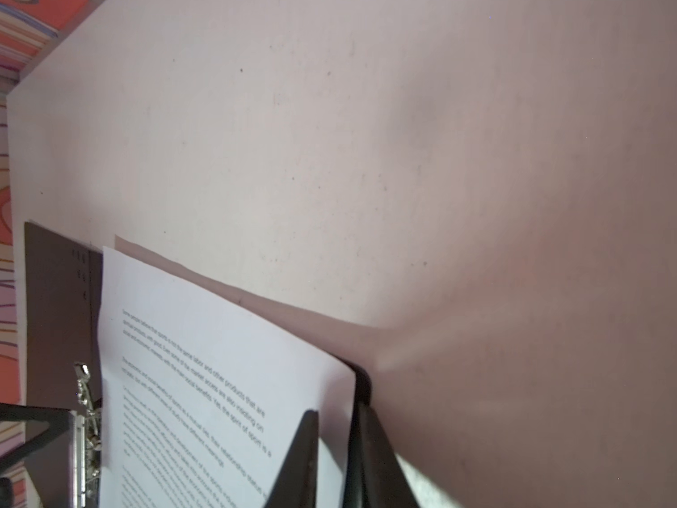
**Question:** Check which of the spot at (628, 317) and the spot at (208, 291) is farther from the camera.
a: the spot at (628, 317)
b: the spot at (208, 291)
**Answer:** b: the spot at (208, 291)

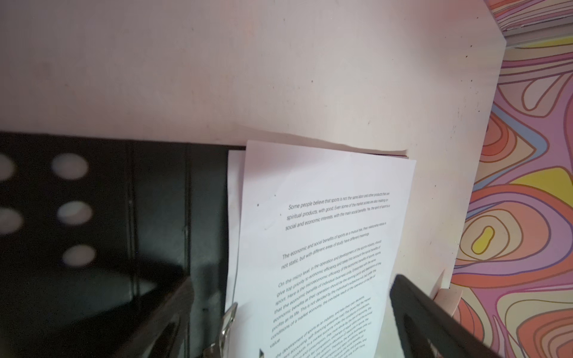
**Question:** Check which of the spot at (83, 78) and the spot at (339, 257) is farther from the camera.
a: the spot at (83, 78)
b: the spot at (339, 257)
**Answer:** b: the spot at (339, 257)

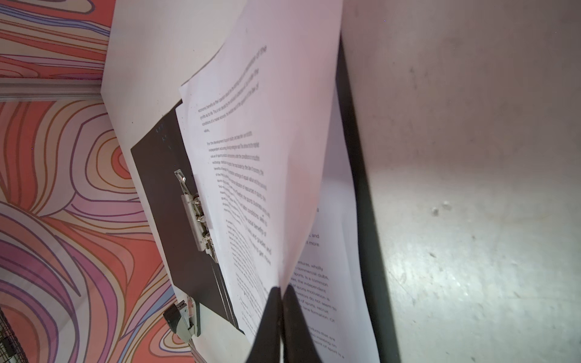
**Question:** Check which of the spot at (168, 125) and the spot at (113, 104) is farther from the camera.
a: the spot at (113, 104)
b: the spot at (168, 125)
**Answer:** a: the spot at (113, 104)

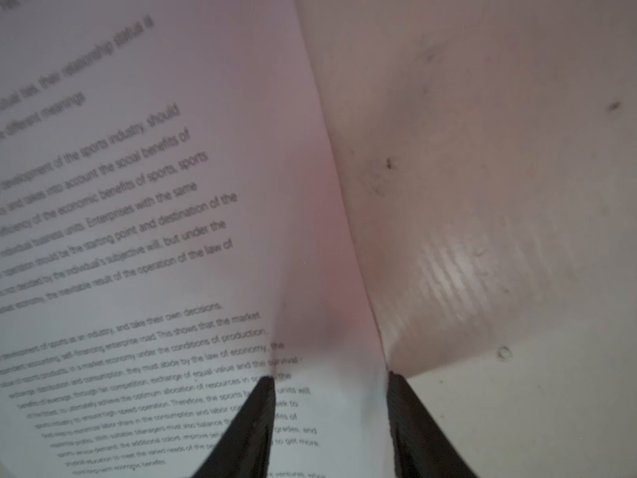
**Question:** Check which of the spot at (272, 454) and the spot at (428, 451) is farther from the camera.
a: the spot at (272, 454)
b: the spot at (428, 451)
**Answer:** a: the spot at (272, 454)

